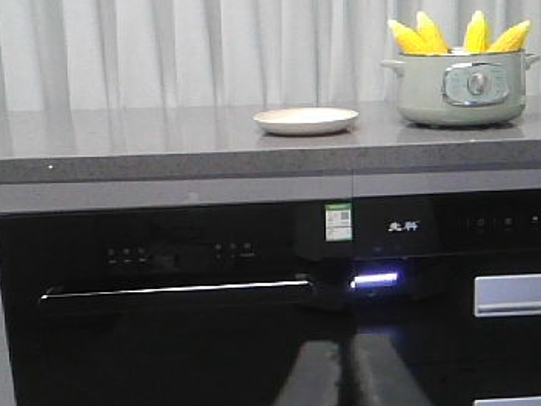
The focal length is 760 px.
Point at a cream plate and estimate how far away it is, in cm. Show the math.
Position in the image: (289, 122)
Edges: (255, 121), (354, 121)
Apparent span = 354 − 255 = 99 px
Real span ≈ 17.9 cm
Depth = focal length × real span / apparent span = 760 × 17.9 / 99 = 137.4 cm
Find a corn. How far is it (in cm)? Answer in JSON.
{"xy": [511, 39], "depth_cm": 144.5}
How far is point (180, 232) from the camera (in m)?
1.27
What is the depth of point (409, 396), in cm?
9.7
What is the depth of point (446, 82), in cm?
135.2
